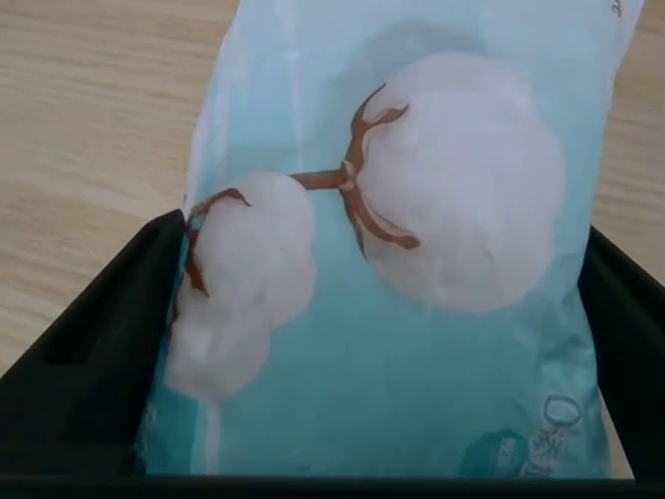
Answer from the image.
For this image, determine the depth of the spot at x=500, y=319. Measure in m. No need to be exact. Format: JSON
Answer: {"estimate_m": 0.08}
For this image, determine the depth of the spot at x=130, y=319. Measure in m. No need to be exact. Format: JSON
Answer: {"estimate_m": 0.08}
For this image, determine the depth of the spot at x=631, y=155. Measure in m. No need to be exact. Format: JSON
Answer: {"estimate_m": 0.15}
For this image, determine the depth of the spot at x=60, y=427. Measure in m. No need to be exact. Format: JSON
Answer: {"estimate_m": 0.07}
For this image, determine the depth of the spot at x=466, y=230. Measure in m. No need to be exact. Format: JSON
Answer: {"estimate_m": 0.08}
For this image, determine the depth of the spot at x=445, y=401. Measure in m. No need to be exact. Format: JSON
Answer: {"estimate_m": 0.08}
